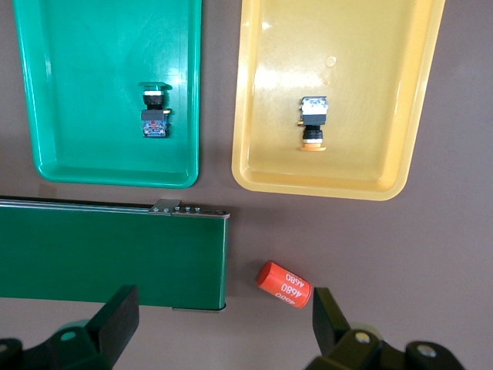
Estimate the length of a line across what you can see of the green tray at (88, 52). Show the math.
True size ≈ 24.9 cm
Opposite edges: (25, 94), (198, 94)
Size in the image = 198 − 25 = 173 px
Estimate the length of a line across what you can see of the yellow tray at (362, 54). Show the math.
True size ≈ 26.3 cm
Opposite edges: (237, 89), (422, 101)
Size in the image = √((422 − 237)² + (101 − 89)²) = 185 px
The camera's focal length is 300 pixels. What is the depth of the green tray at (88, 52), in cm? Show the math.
Distance = focal length × true size ÷ size in the image = 300 × 24.9 ÷ 173 = 43.2 cm
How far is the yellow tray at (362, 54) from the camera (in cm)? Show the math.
Distance = focal length × true size ÷ size in the image = 300 × 26.3 ÷ 185 = 42.6 cm
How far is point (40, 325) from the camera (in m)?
0.551
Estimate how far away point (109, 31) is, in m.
0.427
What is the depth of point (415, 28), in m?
0.414
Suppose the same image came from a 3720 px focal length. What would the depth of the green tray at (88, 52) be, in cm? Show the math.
Distance = focal length × true size ÷ size in the image = 3720 × 24.9 ÷ 173 = 535.4 cm
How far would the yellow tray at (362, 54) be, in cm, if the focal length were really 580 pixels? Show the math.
Distance = focal length × true size ÷ size in the image = 580 × 26.3 ÷ 185 = 82.5 cm
